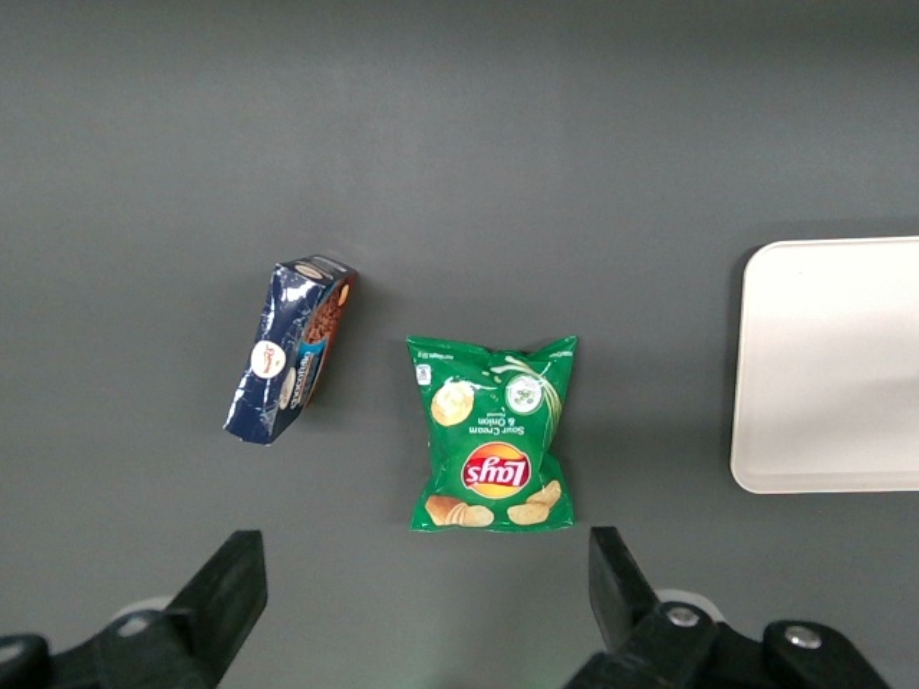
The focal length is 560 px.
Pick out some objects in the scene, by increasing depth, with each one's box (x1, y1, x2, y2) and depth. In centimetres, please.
- dark blue snack box: [224, 256, 358, 445], 45.0 cm
- green chip bag: [406, 336, 577, 531], 51.3 cm
- white tray: [731, 237, 919, 492], 56.5 cm

